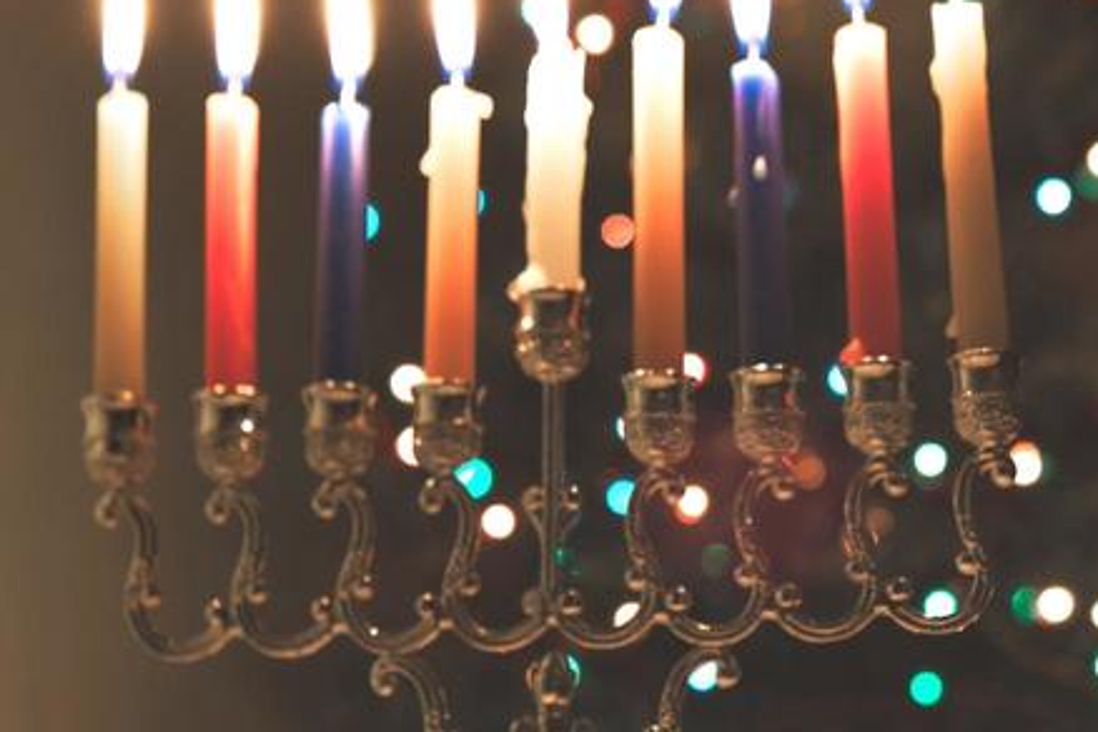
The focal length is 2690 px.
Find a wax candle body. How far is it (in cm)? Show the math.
Pixel: (968, 176)
Opposite edges: (956, 3), (981, 344)
Size in pixels = √((981 − 956)² + (344 − 3)²) = 342 px
Real size ≈ 6.7 cm
Depth = focal length × real size / size in pixels = 2690 × 6.7 / 342 = 52.7 cm
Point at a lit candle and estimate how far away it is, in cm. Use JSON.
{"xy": [663, 126], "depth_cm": 52.9}
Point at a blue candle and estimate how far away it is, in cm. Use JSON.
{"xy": [755, 144], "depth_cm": 52.9}
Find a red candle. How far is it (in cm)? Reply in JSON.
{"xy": [863, 144], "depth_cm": 53.1}
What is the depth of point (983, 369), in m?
0.524
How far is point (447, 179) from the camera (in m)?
0.529
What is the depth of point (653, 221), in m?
0.524
